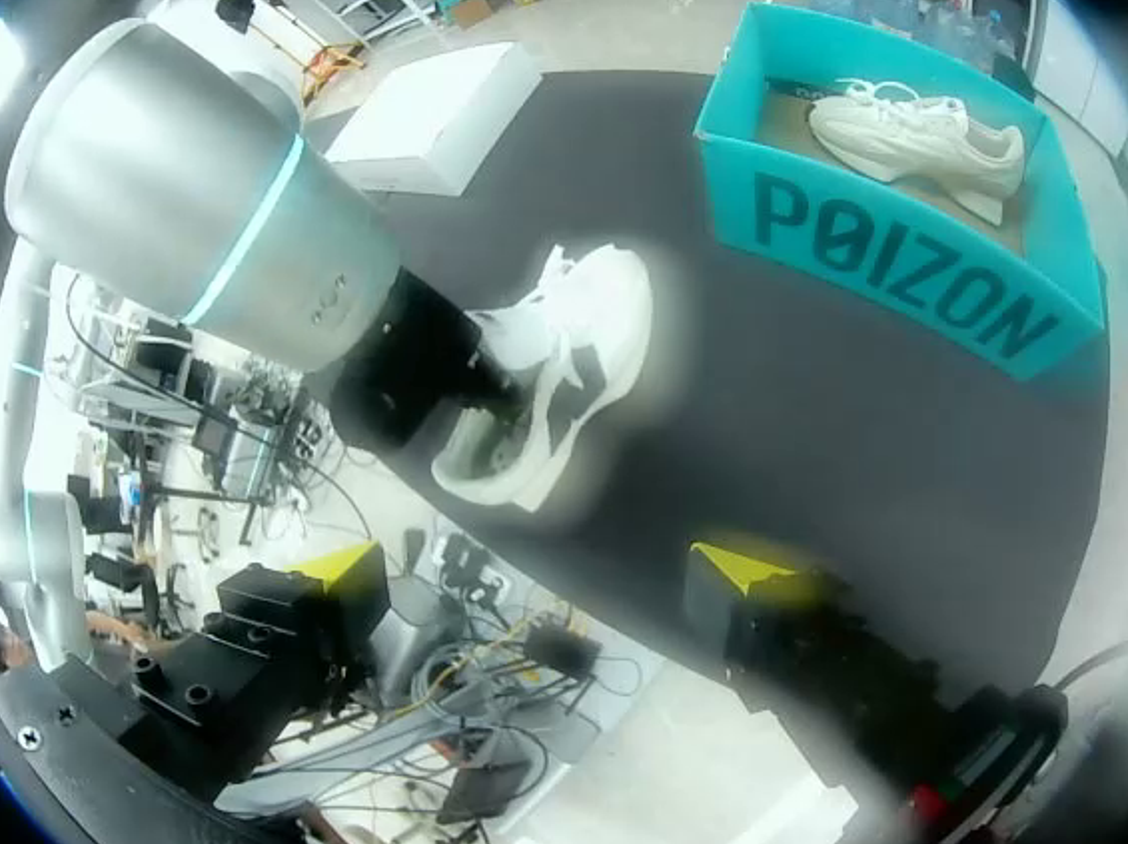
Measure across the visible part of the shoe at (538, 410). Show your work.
Physical size ≈ 23.4 cm
Opposite edges: (515, 501), (578, 262)
Size in the image = sqrt((578 - 515)^2 + (501 - 262)^2) = 247 px
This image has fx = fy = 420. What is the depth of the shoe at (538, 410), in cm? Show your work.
Depth = focal length * physical size / size in the image = 420 * 23.4 / 247 = 39.8 cm
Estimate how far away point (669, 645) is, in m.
0.339
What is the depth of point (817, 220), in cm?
27.4
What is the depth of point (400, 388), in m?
0.234
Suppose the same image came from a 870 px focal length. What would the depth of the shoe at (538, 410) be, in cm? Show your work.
Depth = focal length * physical size / size in the image = 870 * 23.4 / 247 = 82.4 cm
